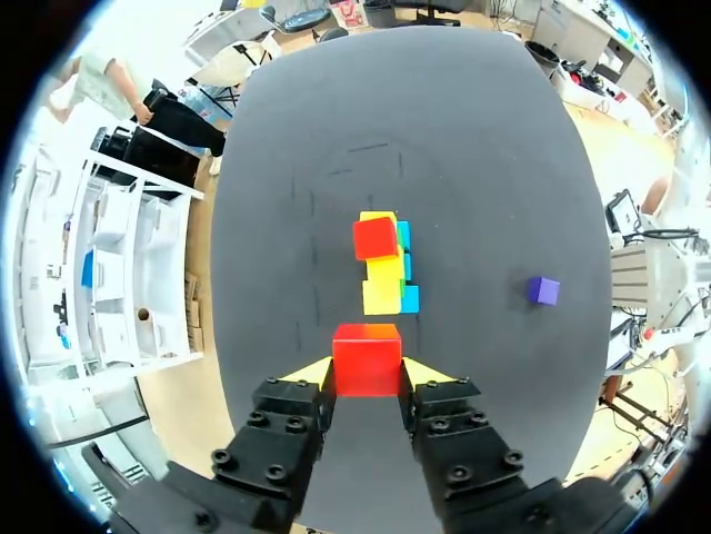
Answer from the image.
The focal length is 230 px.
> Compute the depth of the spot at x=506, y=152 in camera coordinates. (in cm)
26.1 centimeters
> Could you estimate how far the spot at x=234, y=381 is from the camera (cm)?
33.5 centimeters
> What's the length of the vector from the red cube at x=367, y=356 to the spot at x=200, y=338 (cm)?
162.3 centimeters
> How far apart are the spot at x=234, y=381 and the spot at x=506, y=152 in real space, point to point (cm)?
57.1 centimeters
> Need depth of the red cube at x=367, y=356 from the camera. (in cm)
10.5 centimeters
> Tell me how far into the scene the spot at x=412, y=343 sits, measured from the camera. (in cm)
27.9 centimeters
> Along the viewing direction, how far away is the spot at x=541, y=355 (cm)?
23.8 centimeters
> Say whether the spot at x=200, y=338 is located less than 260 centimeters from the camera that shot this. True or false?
true
